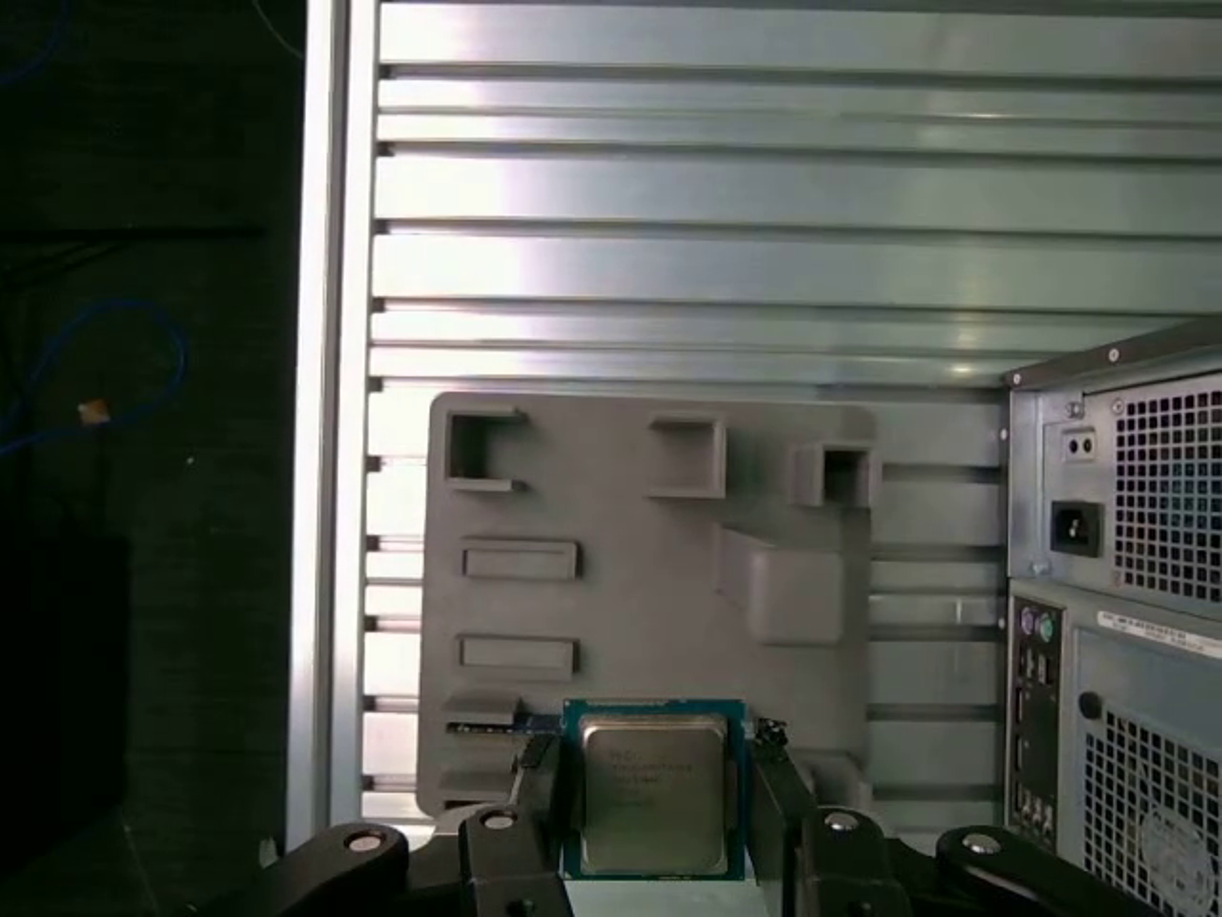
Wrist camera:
The small square silver-topped cpu less wide than 2.2 inches?
a) No b) Yes
b

